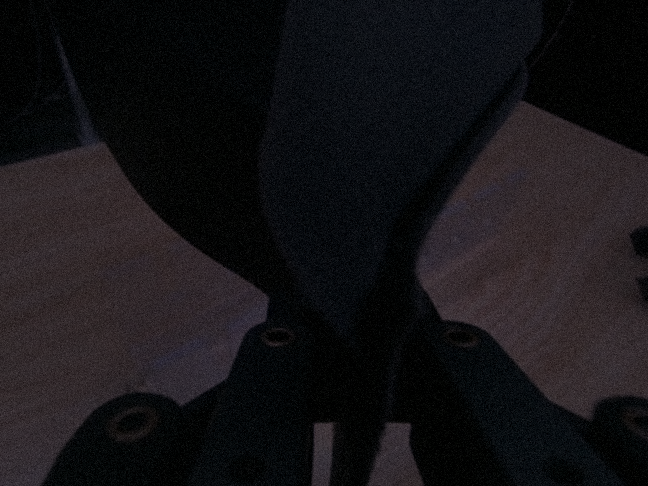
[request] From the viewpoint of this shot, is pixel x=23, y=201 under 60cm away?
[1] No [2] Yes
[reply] [2]
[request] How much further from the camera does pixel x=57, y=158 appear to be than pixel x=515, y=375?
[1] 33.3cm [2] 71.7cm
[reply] [1]
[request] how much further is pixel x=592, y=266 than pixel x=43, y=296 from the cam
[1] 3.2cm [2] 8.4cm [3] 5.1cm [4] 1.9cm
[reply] [2]
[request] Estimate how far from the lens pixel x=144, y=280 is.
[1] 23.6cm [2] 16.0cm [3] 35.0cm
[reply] [1]
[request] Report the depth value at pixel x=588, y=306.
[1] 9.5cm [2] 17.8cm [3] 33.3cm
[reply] [3]
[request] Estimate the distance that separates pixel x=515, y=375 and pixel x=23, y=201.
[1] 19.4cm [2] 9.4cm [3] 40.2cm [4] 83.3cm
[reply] [3]
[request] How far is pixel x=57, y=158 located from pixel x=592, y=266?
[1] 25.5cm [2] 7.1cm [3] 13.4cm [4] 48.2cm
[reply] [4]
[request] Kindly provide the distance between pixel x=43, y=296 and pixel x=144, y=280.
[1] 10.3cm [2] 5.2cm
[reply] [1]
